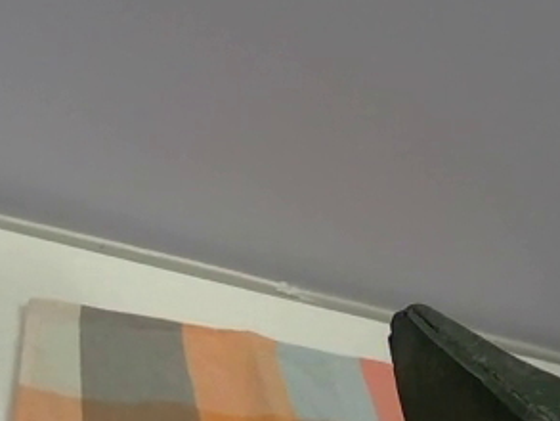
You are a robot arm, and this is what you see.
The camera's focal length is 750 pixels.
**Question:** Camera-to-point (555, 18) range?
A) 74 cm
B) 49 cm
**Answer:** A

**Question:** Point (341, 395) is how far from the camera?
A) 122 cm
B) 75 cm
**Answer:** B

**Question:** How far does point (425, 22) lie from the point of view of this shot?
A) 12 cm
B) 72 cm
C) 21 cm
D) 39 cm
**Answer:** B

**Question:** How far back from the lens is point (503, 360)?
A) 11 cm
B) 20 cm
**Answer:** A

